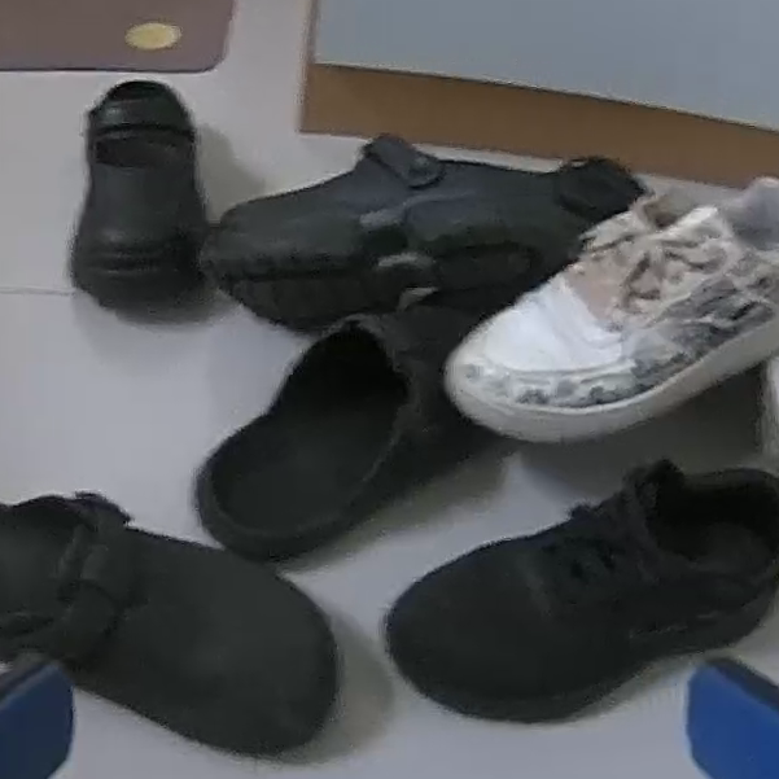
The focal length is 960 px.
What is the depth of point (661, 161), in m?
0.920
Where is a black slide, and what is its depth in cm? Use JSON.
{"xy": [166, 626], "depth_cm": 52.1}
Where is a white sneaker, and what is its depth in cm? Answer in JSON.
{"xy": [678, 300], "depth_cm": 60.1}
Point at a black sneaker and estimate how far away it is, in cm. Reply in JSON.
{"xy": [533, 626], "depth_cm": 55.7}
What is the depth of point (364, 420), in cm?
63.6
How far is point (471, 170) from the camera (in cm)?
63.6
